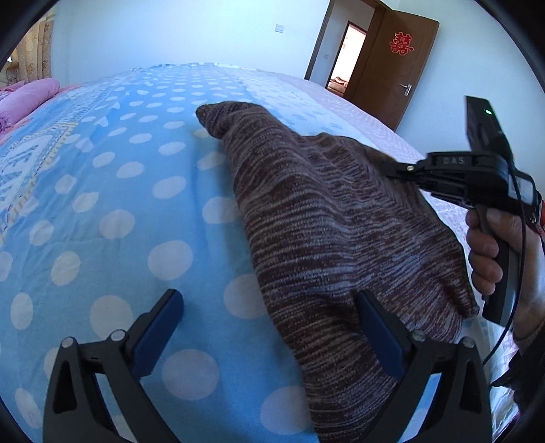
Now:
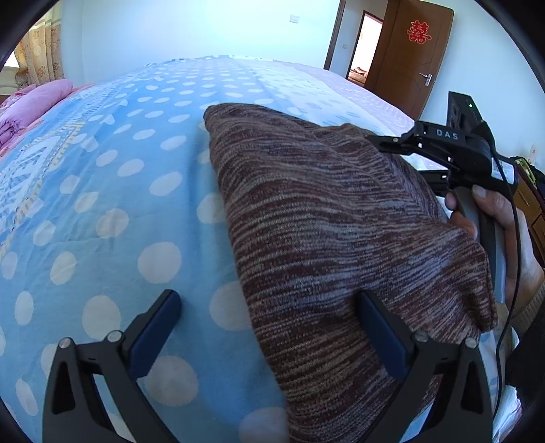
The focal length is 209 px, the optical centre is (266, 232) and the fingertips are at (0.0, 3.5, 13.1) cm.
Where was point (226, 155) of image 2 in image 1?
[243, 154]
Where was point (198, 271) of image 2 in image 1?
[208, 267]
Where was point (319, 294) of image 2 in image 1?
[328, 284]
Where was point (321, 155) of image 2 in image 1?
[312, 158]
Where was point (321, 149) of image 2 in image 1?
[312, 152]
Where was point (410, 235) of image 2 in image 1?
[393, 234]
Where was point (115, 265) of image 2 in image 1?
[124, 265]
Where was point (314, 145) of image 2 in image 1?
[306, 149]
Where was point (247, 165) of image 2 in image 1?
[263, 164]
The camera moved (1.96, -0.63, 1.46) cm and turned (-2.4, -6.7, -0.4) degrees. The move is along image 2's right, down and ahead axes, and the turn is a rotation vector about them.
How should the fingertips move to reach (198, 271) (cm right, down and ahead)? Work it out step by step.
In image 1: (208, 267)
Lens distortion: small
Corrected for the turn = (208, 267) rotated by (2.4, 6.7, 0.4) degrees = (234, 257)
Parallax in x = 234 - 198 = 36 px
Pixels from centre = 234 - 266 = -32 px
Depth = (focal length * move right - pixels from centre * move ahead) / parallax = (209 * 1.96 - (-32) * 1.46) / 36 = (409.64 - (-46.72)) / 36 = 456.36 / 36 = 12.7 cm
Right of the camera ~ -4.3 cm
Down from the camera ~ 2.5 cm
Offset = (right, down, depth) - fingertips = (-4.3, 2.5, 12.7) - (0.0, 3.5, 13.1) = (-4.3, -1.0, -0.4) cm
If I closed now, would that point be between the fingertips? maybe
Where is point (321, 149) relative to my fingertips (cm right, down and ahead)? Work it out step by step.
In image 1: (312, 152)
Lens distortion: small
Corrected for the turn = (312, 152) rotated by (2.4, 6.7, 0.4) degrees = (340, 139)
Parallax in x = 340 - 321 = 19 px
Pixels from centre = 340 - 266 = 74 px
Depth = (focal length * move right - pixels from centre * move ahead) / parallax = (209 * 1.96 - 74 * 1.46) / 19 = (409.64 - 108.04) / 19 = 301.6 / 19 = 15.9 cm
Right of the camera ~ 4.5 cm
Down from the camera ~ -6.9 cm
Offset = (right, down, depth) - fingertips = (4.5, -6.9, 15.9) - (0.0, 3.5, 13.1) = (4.5, -10.4, 2.8) cm
If I closed now, would that point be between the fingertips? no
